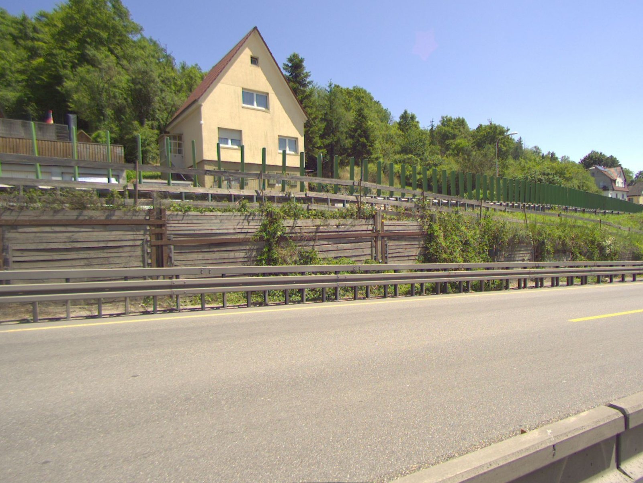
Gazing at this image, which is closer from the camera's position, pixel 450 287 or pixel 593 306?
pixel 593 306

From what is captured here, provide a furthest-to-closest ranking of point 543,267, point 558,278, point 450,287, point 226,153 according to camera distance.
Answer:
point 226,153
point 558,278
point 543,267
point 450,287

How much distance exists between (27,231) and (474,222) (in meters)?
13.7

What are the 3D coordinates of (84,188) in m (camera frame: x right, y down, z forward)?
(-5.11, -1.11, 8.77)

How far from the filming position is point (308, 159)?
4362 cm

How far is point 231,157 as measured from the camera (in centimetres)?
2600

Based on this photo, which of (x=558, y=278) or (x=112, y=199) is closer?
(x=112, y=199)

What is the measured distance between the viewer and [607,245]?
19536 mm

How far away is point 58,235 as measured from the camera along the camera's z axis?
8.53 meters

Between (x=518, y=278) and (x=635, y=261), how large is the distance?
12.9m

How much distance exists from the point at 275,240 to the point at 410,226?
4.85 m

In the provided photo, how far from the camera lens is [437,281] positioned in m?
12.6

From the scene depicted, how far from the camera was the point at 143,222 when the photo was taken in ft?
30.5

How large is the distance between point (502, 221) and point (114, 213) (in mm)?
13604

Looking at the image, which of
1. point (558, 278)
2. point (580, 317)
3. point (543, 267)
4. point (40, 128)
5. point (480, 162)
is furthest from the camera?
point (480, 162)

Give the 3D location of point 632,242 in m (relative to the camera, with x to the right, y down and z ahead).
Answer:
(17.33, 0.04, 21.35)

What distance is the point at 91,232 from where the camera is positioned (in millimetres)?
8787

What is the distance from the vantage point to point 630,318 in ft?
25.9

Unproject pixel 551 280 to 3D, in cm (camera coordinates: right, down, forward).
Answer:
(912, 147, 1529)

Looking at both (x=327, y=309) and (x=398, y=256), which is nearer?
(x=327, y=309)

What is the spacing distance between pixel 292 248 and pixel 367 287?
255 cm

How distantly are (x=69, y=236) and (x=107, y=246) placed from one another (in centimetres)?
74

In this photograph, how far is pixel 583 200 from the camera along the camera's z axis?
1134 inches
